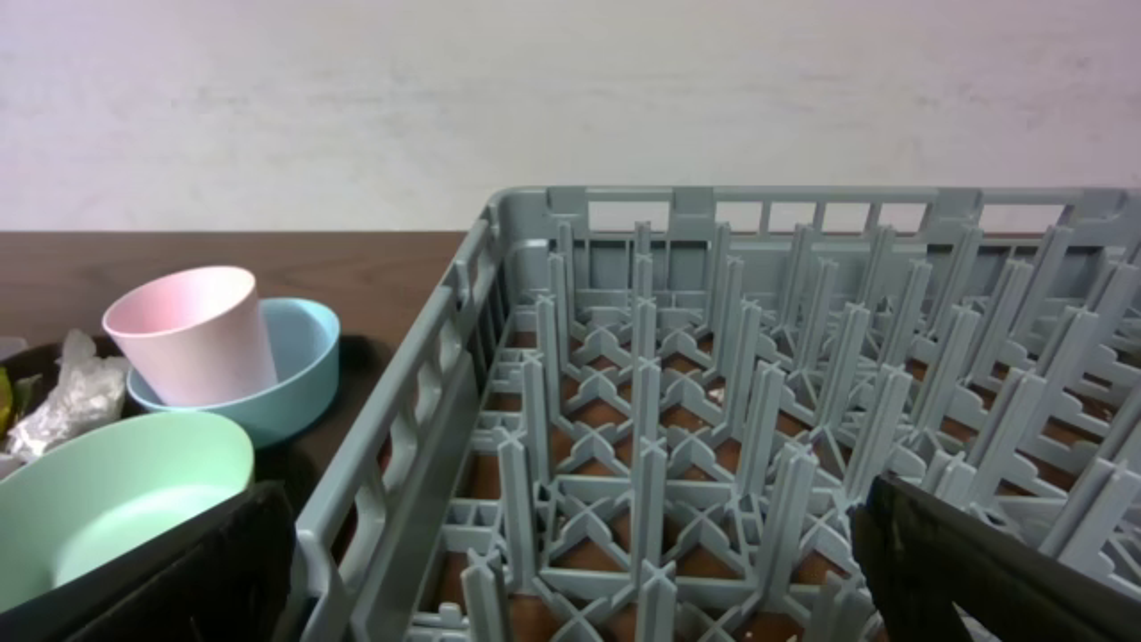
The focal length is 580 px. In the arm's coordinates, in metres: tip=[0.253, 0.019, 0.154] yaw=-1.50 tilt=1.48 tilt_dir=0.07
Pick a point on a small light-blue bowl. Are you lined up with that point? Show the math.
Small light-blue bowl: at (275, 412)
Spot straight below the gripper: below the image
Error right in the image ≈ -0.177 m
Error up in the image ≈ 0.197 m
Image right, in the arm's axes = (cos(yaw), sin(yaw)) = (cos(-1.50), sin(-1.50)) = (0.071, -0.997)
Image up, in the arm's axes = (-sin(yaw), cos(yaw)) = (0.997, 0.071)
Move = error right × image right + error up × image up = -0.177 × (0.071, -0.997) + 0.197 × (0.997, 0.071) = (0.184, 0.190) m
Target = tip + move = (0.253, 0.019) + (0.184, 0.190) = (0.437, 0.209) m
Length of the move = √(0.184² + 0.190²) = 0.264 m
Lined up (within 0.02 m)? 0.264 ≥ 0.02, so no
